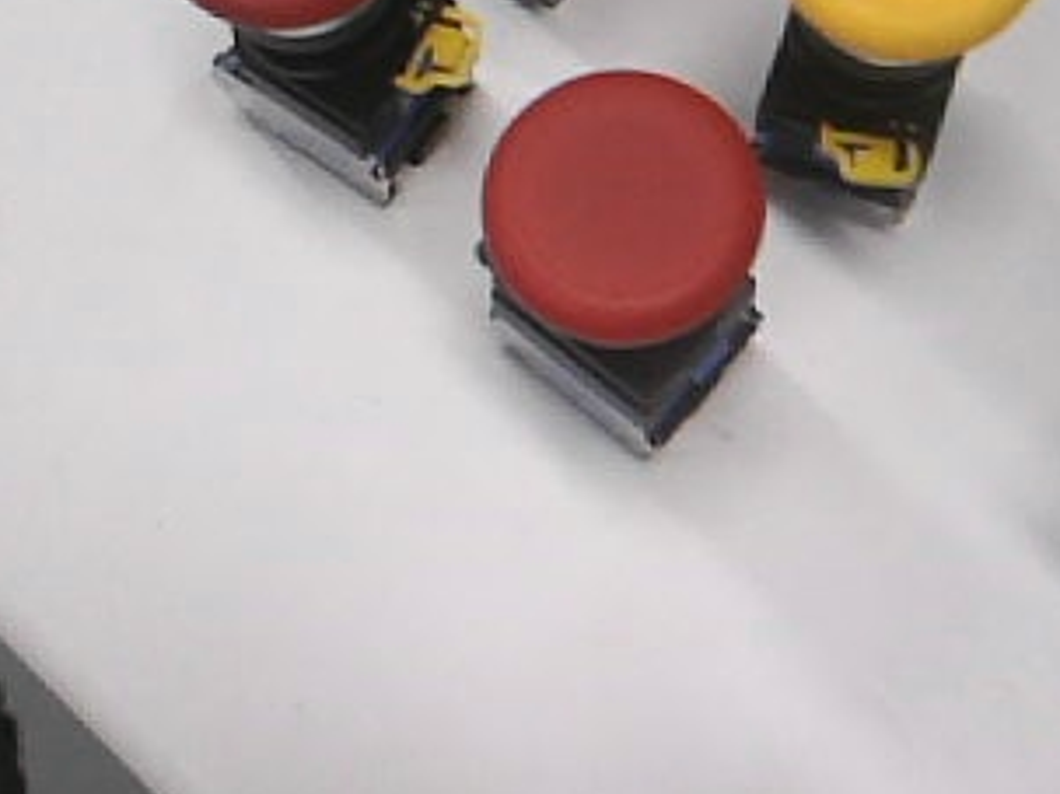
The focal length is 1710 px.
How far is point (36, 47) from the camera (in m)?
0.318
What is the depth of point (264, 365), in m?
0.304
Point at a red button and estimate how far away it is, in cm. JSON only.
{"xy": [620, 183], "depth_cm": 23.0}
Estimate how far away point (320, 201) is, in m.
0.311
